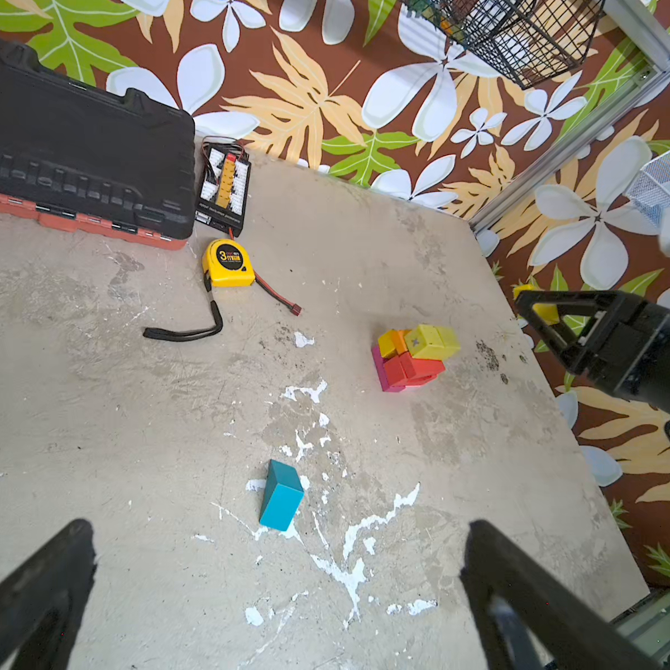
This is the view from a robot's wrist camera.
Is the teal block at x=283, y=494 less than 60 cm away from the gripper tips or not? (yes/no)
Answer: yes
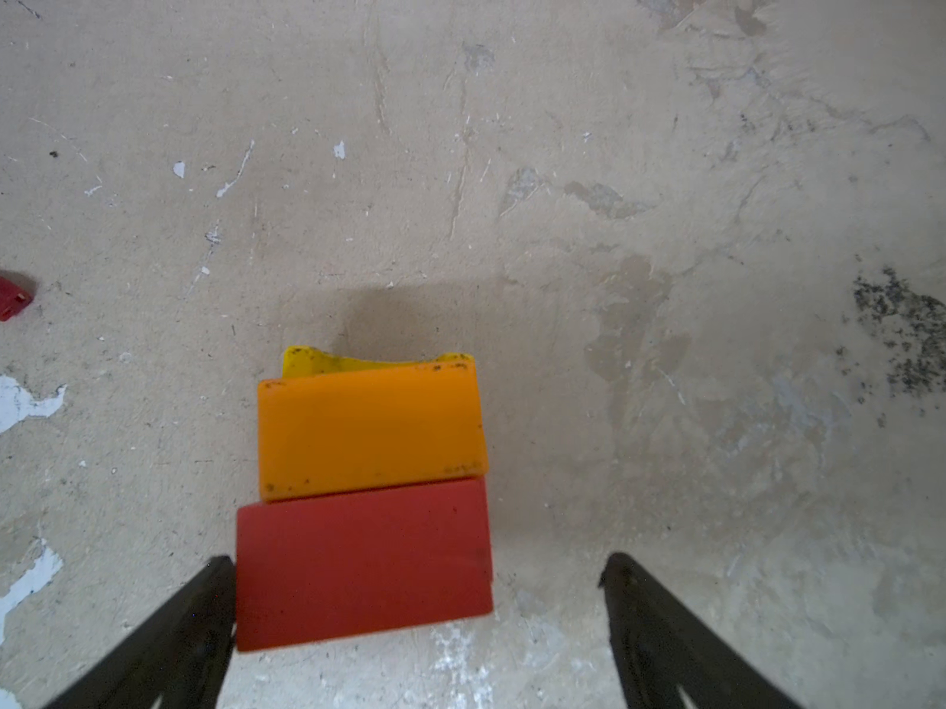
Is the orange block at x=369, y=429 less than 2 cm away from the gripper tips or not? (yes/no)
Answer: no
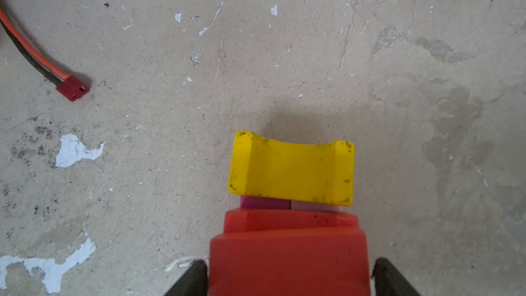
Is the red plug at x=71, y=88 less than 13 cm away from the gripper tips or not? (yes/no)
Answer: no
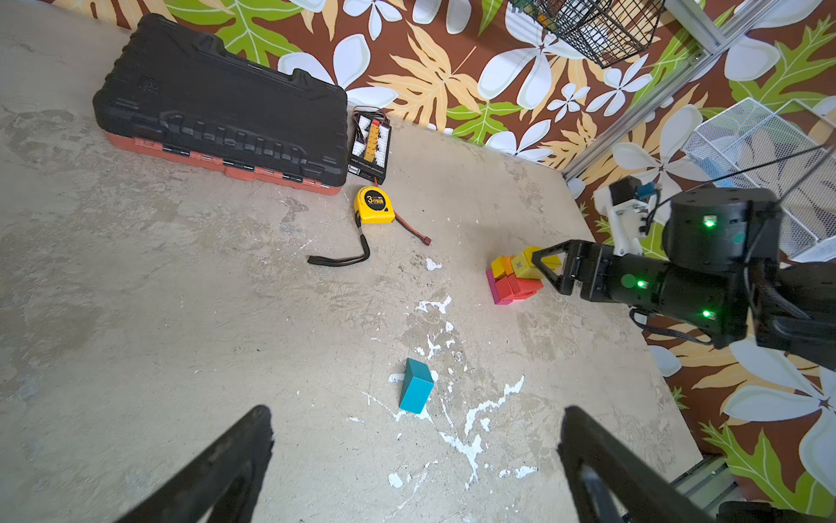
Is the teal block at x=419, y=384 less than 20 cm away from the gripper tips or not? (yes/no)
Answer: no
